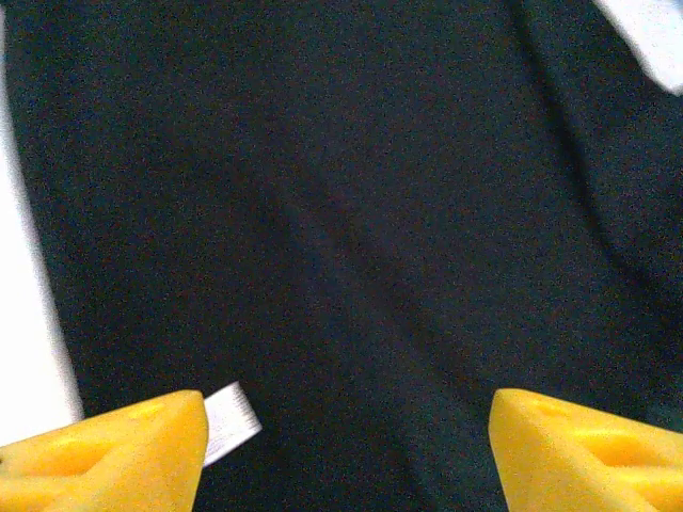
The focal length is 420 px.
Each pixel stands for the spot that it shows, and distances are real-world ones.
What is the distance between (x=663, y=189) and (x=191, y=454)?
0.364 metres

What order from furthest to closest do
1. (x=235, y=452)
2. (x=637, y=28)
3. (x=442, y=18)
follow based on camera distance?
(x=637, y=28)
(x=442, y=18)
(x=235, y=452)

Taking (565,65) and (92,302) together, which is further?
(565,65)

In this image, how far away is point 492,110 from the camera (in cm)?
31.8

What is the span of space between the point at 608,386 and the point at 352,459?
0.512ft

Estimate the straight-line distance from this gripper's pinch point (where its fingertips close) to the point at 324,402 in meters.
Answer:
0.115

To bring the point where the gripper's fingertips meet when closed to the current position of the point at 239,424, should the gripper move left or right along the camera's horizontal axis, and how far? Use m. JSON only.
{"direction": "left", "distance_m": 0.048}

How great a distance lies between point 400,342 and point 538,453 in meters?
0.150

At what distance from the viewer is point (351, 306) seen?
0.224 meters

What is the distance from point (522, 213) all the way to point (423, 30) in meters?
0.177

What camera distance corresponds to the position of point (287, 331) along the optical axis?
0.698 ft

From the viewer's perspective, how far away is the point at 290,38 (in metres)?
0.303

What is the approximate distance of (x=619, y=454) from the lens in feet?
0.234

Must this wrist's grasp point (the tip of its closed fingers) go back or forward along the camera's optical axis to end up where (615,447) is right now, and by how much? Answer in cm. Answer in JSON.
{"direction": "back", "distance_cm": 2.2}

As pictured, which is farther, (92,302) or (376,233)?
(376,233)

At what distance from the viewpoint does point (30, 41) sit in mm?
248

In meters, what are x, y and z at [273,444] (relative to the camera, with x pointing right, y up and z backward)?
(-0.031, -0.086, -0.190)

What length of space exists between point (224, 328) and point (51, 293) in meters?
0.083

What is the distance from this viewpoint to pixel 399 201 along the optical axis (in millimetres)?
262

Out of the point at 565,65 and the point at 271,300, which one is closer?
the point at 271,300

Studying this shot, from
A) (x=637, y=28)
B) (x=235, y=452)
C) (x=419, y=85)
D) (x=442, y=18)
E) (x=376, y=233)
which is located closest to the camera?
(x=235, y=452)

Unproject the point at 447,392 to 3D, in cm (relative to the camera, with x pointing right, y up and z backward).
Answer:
(5.5, -7.1, -21.6)

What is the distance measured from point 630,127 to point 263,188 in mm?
302

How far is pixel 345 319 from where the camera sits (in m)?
0.221

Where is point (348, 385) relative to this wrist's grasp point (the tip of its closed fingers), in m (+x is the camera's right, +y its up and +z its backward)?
(0.002, -0.030, -0.114)

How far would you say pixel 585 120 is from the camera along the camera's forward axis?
1.094 ft

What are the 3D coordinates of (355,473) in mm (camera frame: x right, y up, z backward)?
(6, -100, -192)
